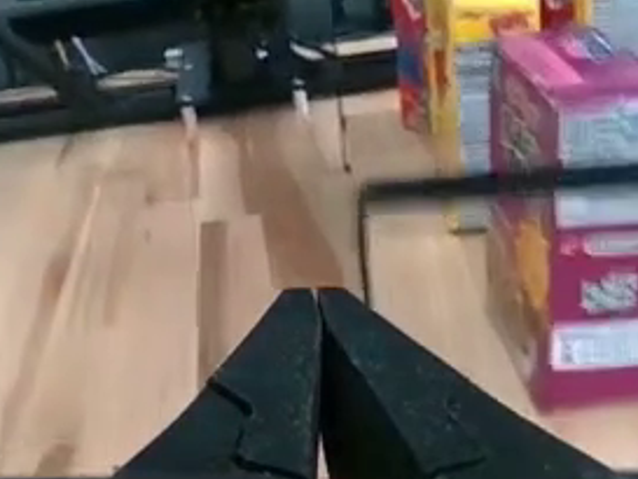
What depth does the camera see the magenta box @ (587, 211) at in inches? 9.6 in.
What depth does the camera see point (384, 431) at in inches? 2.8 in.
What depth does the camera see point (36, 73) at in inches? 27.5 in.
